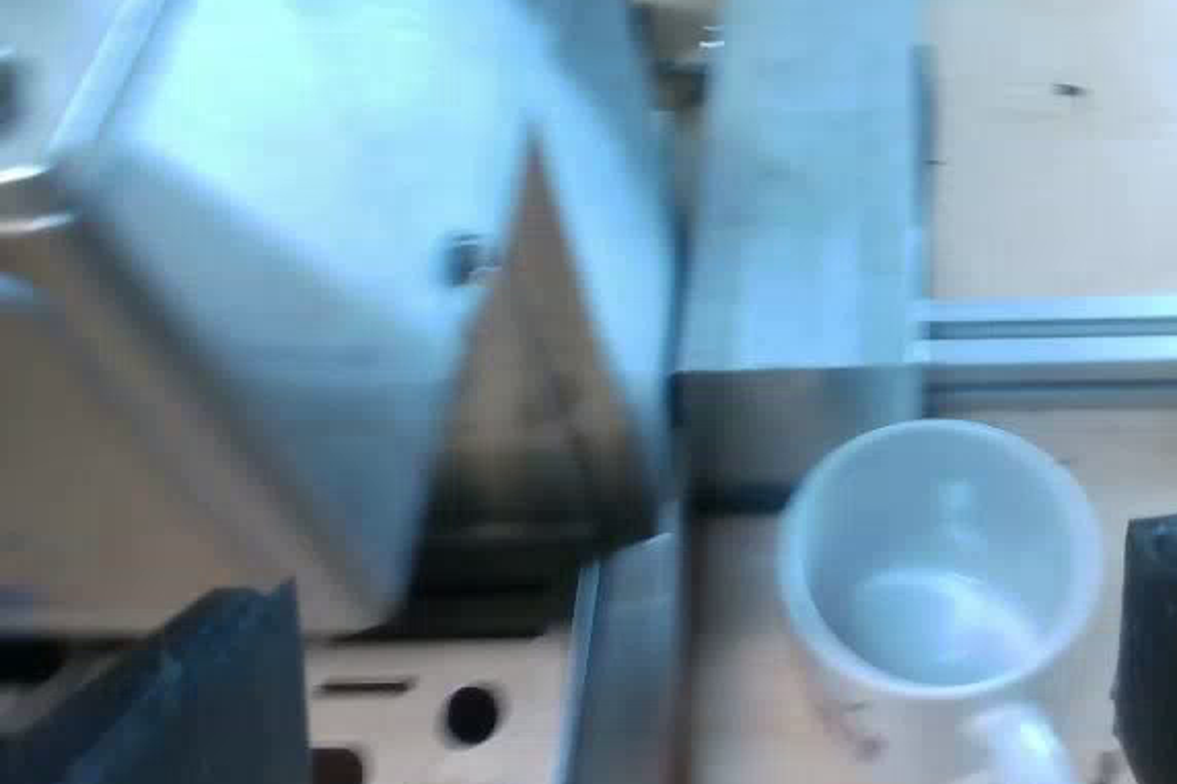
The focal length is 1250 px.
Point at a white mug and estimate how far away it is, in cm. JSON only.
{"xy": [939, 548], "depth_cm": 39.1}
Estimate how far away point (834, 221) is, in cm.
42.9
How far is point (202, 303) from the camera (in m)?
0.176
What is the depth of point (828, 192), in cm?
43.7
